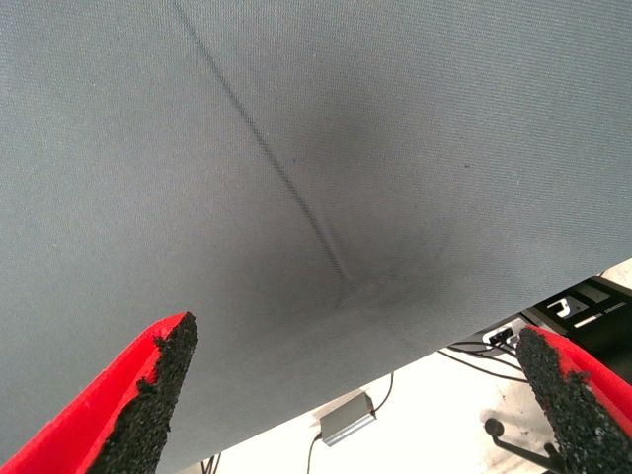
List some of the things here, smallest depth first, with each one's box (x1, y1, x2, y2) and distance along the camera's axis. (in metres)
black metal frame: [524, 276, 632, 339]; 0.501 m
silver metal box: [320, 392, 375, 446]; 1.348 m

